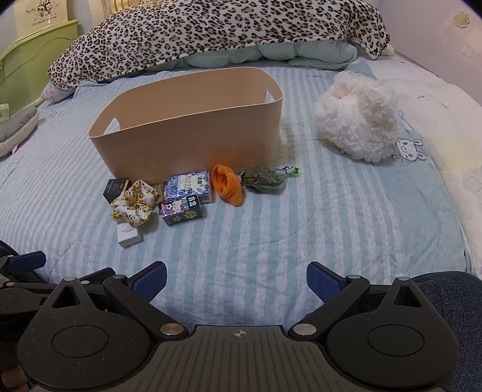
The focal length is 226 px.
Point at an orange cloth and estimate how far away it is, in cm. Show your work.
Pixel: (227, 183)
Edge pixels: (214, 166), (241, 204)
Size in pixels = sqrt((241 - 214)**2 + (204 - 166)**2) = 47 px
True size ~ 6.8 cm
Distance from the camera = focal length * true size / size in pixels = 226 * 6.8 / 47 = 32.7 cm
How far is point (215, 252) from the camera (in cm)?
27.4
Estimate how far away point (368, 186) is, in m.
0.316
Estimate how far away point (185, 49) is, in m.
0.678
